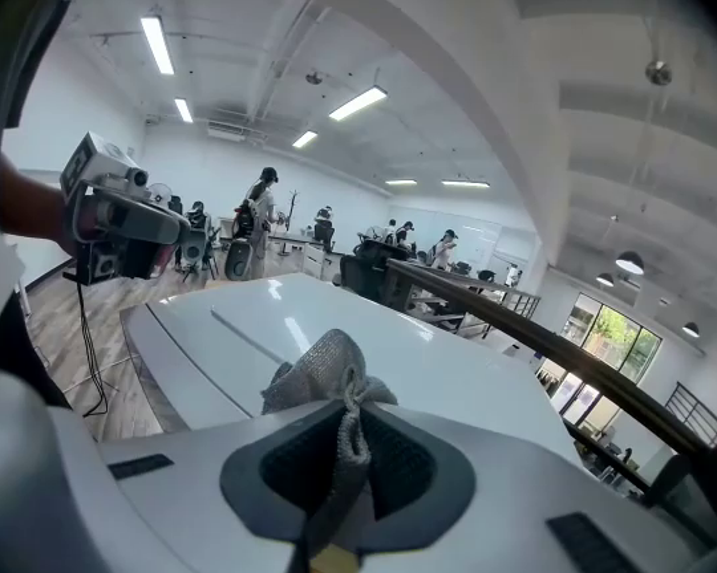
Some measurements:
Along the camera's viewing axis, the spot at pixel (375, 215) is 6.41 m out.
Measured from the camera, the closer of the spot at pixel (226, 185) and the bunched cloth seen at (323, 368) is the bunched cloth seen at (323, 368).
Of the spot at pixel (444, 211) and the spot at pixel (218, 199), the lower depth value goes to the spot at pixel (218, 199).
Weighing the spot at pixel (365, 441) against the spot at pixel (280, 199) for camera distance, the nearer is the spot at pixel (365, 441).
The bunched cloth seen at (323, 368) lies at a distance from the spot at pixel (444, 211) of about 6.20 m.
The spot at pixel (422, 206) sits 5.77 m from the camera.
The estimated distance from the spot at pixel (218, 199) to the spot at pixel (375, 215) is 4.56 m.
